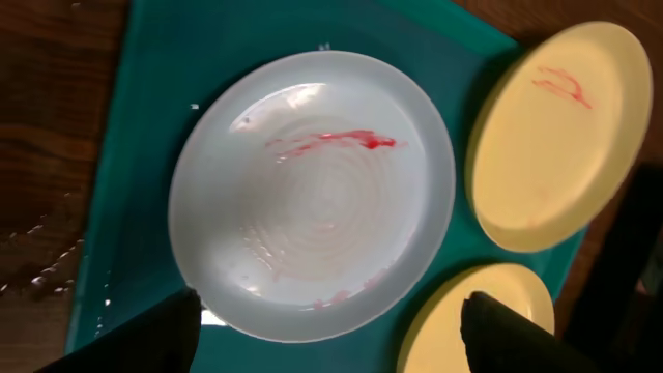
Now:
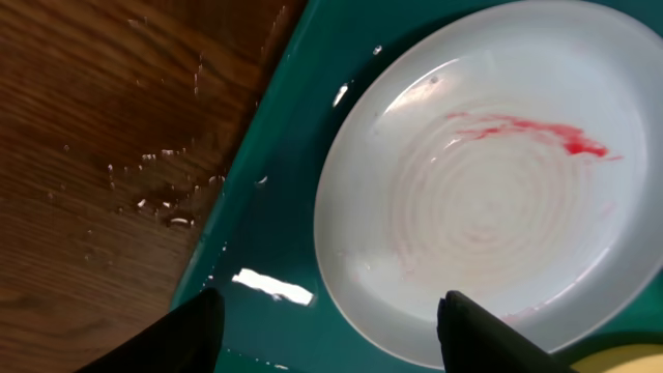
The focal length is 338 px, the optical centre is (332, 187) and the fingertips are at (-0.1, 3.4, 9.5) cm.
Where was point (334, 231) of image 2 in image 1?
[201, 257]
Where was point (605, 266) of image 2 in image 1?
[422, 221]
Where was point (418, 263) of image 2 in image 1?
[283, 262]
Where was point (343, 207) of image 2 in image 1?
[203, 235]
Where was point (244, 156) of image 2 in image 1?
[98, 217]
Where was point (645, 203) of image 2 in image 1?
[431, 170]
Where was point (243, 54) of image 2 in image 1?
[73, 133]
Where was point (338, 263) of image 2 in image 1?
[214, 283]
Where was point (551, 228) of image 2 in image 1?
[376, 205]
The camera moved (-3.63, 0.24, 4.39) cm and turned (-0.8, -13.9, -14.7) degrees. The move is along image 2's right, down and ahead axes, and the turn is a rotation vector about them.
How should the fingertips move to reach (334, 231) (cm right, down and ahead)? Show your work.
Match in image 1: (201, 257)
Lens distortion: small
Without the rotation = (201, 257) rotated by (0.8, 13.9, 14.7) degrees = (276, 225)
Disparity in x = 276 - 334 = -58 px
Pixels from centre = 276 - 332 = -56 px
Depth = (focal length * move right - pixels from centre * move ahead) / disparity = (338 * (-3.63) - (-56) * 4.39) / (-58) = (-1226.94 - (-245.84)) / (-58) = -981.1 / (-58) = 16.9 cm
Right of the camera = (x - centre x) * depth / focal length = (334 - 332) * 16.9 / 338 = 0.1 cm
Down from the camera = (y - centre y) * depth / focal length = (231 - 187) * 16.9 / 338 = 2.2 cm
Offset = (right, down, depth) - fingertips = (0.1, 2.2, 16.9) - (-0.1, 3.4, 9.5) = (0.2, -1.2, 7.4) cm
Would closing now pinch that exact spot? no
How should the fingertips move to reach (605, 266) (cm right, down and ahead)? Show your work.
Match in image 1: (422, 221)
Lens distortion: small
Without the rotation = (422, 221) rotated by (0.8, 13.9, 14.7) degrees = (504, 254)
Disparity in x = 504 - 605 = -101 px
Pixels from centre = 504 - 332 = 172 px
Depth = (focal length * move right - pixels from centre * move ahead) / disparity = (338 * (-3.63) - 172 * 4.39) / (-101) = (-1226.94 - 755.08) / (-101) = -1982.02 / (-101) = 19.6 cm
Right of the camera: about 16.1 cm
Down from the camera: about 4.7 cm
Offset = (right, down, depth) - fingertips = (16.1, 4.7, 19.6) - (-0.1, 3.4, 9.5) = (16.2, 1.3, 10.1) cm
Would closing now pinch that exact spot? no
